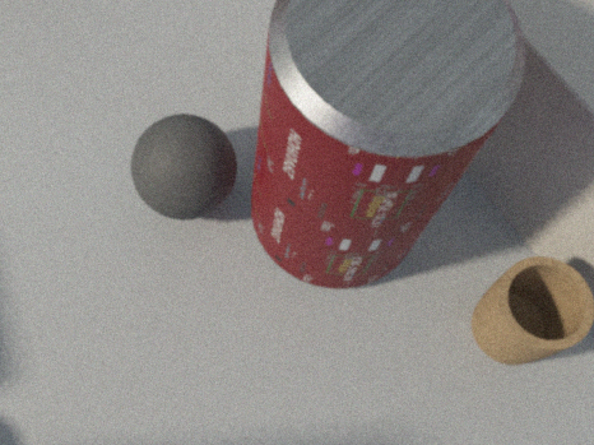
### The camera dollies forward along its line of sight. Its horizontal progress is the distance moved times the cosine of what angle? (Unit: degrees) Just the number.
68

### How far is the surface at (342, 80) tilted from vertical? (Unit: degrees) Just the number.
90

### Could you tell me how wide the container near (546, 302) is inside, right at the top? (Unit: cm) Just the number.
3

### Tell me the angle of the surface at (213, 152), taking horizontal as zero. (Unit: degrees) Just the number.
35

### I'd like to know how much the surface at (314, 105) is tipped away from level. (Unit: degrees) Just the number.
45

